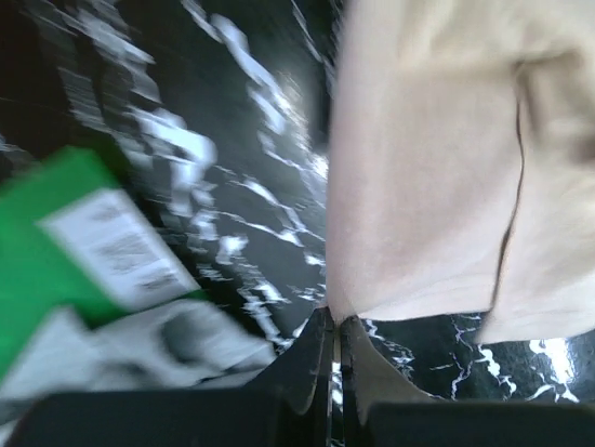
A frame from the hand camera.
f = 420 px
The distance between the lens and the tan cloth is 20.2cm.
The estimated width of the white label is 7.0cm.
